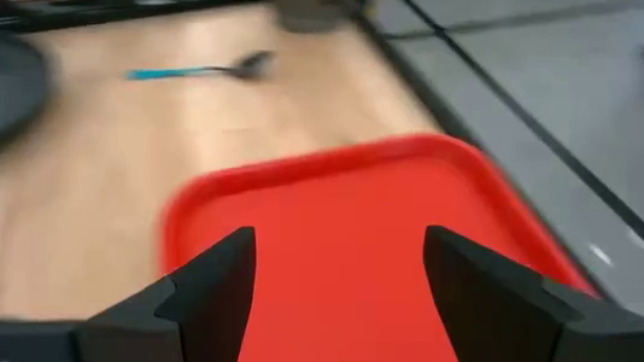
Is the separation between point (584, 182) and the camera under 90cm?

No.

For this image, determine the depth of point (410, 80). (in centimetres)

Approximately 52.0cm.

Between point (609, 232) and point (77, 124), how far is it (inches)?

Approximately 70.4in.

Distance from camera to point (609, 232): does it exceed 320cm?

No.

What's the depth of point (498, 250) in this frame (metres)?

Approximately 0.373m.

